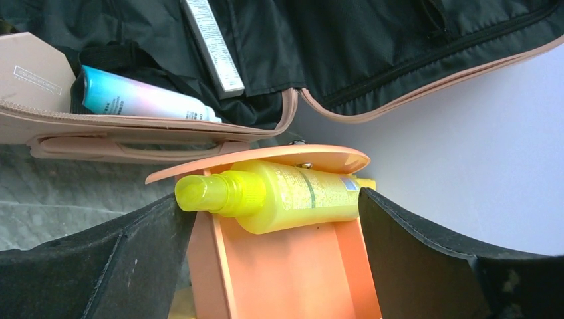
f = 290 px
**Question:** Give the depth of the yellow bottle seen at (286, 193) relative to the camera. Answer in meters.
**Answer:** 0.160

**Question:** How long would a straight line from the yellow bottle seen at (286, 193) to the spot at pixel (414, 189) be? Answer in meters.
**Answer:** 0.483

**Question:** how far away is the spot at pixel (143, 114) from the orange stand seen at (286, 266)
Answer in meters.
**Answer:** 0.185

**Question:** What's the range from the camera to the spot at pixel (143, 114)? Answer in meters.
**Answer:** 0.263

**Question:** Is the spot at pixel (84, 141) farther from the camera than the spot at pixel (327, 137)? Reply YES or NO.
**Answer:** NO

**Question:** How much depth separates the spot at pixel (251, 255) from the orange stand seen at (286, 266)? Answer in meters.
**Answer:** 0.031

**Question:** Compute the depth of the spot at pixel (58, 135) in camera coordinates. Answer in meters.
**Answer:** 0.196

